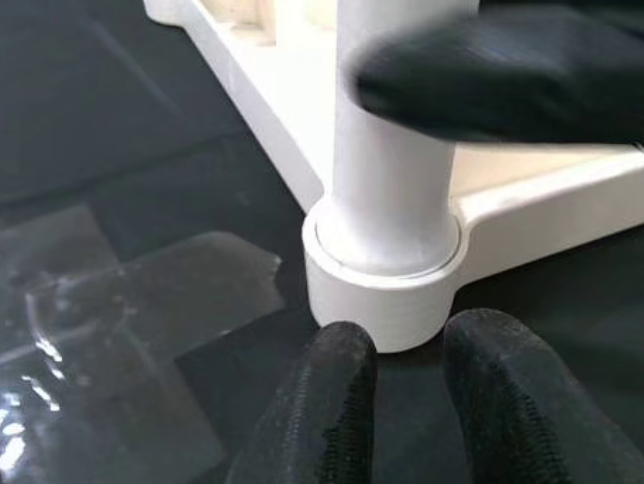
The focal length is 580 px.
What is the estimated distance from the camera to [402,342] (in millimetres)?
181

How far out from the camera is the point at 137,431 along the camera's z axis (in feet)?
0.562

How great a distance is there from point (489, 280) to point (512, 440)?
0.150 metres

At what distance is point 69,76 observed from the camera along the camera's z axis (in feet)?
1.124

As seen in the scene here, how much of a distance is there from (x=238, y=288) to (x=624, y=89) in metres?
0.147

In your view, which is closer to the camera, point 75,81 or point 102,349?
point 102,349

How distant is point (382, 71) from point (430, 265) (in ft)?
0.214

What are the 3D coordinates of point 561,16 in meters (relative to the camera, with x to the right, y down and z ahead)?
(0.048, -0.045, 0.113)

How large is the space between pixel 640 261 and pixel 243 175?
17.3 centimetres

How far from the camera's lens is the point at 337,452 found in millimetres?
65

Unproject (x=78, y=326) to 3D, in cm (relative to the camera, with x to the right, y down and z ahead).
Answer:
(-8.2, 2.9, 20.2)

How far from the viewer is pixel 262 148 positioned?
0.283m

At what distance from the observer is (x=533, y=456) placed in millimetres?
63

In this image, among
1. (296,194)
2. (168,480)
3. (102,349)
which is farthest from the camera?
(296,194)

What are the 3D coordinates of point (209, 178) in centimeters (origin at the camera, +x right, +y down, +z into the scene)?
(-5.0, -2.9, 26.8)

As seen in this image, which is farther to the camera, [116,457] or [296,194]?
[296,194]

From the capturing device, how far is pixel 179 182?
26.5 cm

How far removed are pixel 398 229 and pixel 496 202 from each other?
44 mm

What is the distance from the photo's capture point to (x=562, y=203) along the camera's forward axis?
0.196m

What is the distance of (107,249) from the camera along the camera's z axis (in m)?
0.232

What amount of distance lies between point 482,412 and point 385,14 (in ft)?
0.267

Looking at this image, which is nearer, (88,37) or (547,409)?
(547,409)

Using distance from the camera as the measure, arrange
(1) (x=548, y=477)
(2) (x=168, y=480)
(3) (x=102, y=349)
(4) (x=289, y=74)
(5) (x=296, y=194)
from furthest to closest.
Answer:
(4) (x=289, y=74), (5) (x=296, y=194), (3) (x=102, y=349), (2) (x=168, y=480), (1) (x=548, y=477)
